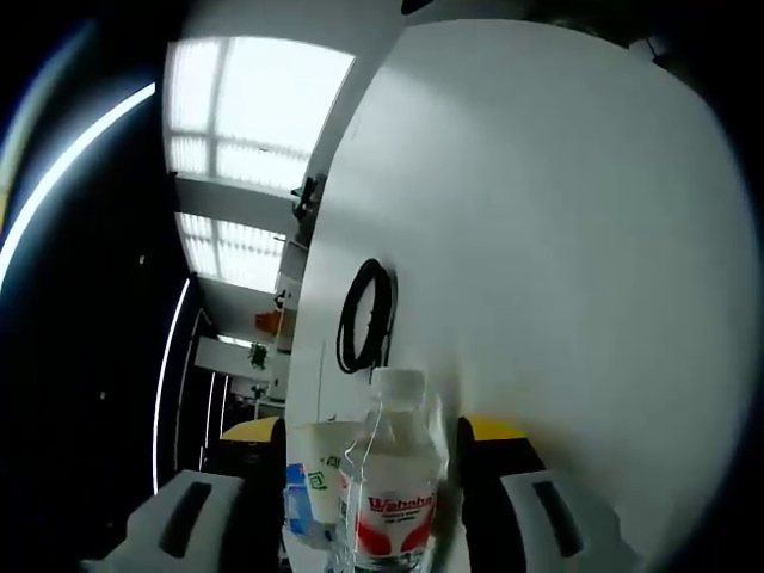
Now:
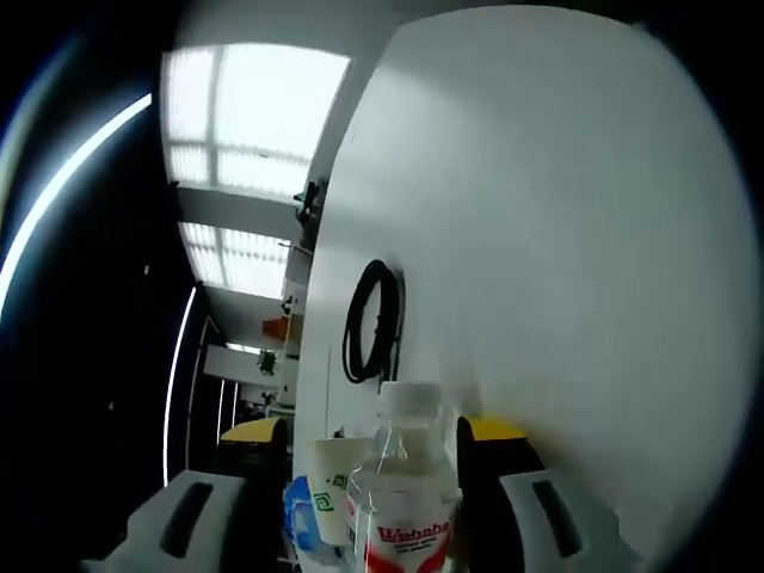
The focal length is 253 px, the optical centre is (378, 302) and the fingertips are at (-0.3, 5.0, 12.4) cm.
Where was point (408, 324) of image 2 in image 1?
[400, 319]
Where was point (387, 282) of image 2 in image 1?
[381, 280]
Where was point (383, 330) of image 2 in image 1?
[376, 323]
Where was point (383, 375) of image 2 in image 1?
[375, 365]
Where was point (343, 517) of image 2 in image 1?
[335, 494]
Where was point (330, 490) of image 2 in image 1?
[323, 469]
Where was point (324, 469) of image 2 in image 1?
[318, 450]
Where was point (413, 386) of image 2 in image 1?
[401, 372]
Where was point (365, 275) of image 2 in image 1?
[360, 273]
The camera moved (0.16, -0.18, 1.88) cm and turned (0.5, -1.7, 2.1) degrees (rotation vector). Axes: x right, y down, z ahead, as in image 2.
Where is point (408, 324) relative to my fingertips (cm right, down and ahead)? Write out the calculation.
Match in image 1: (400, 319)
Lens distortion: small
With the camera's turn undone = (400, 319) rotated by (-0.5, 1.7, -2.1) degrees = (408, 320)
Parallax in y = 320 - 324 = -4 px, too small to triangulate
Estimated depth ≈ 21.6 cm
Right of the camera = (x - centre x) × depth / focal length = (408 - 378) × 21.6 / 253 = 2.6 cm
Down from the camera = (y - centre y) × depth / focal length = (324 - 302) × 21.6 / 253 = 1.9 cm
From the fingertips = (right, down, depth) - fingertips = (2.6, 1.9, 21.6) - (-0.3, 5.0, 12.4) = (2.9, -3.1, 9.2) cm
Between the fingers? no
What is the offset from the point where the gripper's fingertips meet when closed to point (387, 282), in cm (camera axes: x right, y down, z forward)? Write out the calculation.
Match in image 1: (381, 280)
Lens distortion: small
With the camera's turn undone = (381, 280) rotated by (-0.5, 1.7, -2.1) degrees = (388, 282)
Parallax in x = 388 - 387 = 1 px, too small to triangulate
Estimated depth ≈ 24.0 cm
Right of the camera = (x - centre x) × depth / focal length = (387 - 378) × 24.0 / 253 = 0.9 cm
Down from the camera = (y - centre y) × depth / focal length = (282 - 302) × 24.0 / 253 = -1.9 cm
From the fingertips = (right, down, depth) - fingertips = (0.9, -1.9, 24.0) - (-0.3, 5.0, 12.4) = (1.2, -6.9, 11.6) cm
Between the fingers? no
